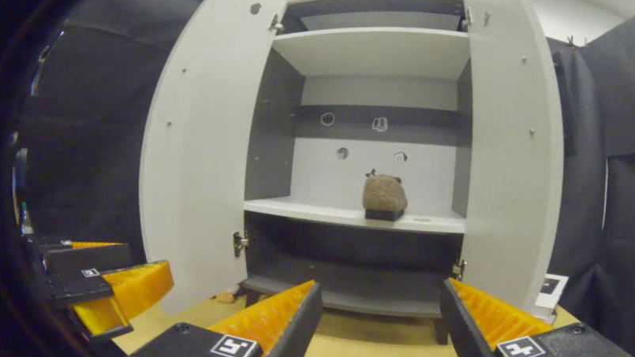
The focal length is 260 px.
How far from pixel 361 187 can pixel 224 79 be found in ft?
1.610

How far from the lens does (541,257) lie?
0.134 metres

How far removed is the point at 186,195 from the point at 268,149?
29.7 centimetres

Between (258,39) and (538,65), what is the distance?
1.772ft

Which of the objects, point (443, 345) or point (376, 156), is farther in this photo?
point (376, 156)

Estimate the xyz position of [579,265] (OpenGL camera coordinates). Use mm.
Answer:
(1073, -430, -564)

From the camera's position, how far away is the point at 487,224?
0.270 meters

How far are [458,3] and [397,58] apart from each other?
249 millimetres

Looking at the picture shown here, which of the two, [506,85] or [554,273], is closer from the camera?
[506,85]

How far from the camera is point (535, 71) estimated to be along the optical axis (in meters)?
0.149

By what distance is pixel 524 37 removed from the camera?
0.154m

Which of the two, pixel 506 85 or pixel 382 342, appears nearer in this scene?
pixel 506 85

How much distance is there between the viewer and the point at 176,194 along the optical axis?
359 mm

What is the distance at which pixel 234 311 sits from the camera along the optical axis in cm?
53.4

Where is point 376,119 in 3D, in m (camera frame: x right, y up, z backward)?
(0.167, 0.198, -0.708)

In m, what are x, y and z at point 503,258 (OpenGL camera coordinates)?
(0.193, -0.099, -0.203)

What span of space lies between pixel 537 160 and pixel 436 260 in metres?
0.548

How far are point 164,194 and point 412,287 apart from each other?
525mm

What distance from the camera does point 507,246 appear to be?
0.654 feet

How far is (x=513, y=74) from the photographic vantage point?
19.9cm

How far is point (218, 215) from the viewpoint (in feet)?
1.519

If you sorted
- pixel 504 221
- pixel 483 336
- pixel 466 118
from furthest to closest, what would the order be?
pixel 466 118 → pixel 504 221 → pixel 483 336

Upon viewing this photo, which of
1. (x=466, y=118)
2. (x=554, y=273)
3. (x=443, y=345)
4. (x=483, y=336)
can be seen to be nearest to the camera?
(x=483, y=336)
